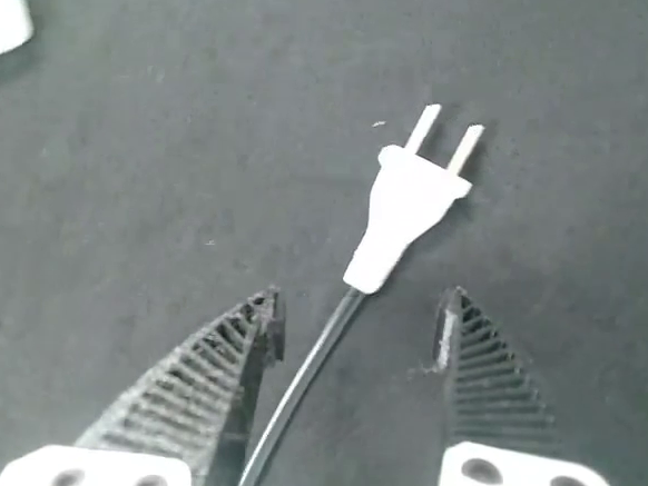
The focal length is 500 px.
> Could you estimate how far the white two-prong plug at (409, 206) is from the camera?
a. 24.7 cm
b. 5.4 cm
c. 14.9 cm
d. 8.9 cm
c
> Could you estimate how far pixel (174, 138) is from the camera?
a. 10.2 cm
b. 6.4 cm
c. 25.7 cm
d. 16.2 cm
d
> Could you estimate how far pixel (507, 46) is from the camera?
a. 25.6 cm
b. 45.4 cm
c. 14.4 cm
c
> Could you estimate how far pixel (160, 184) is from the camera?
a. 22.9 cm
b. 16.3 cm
b
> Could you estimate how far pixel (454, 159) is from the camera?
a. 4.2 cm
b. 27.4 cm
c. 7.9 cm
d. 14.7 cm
d
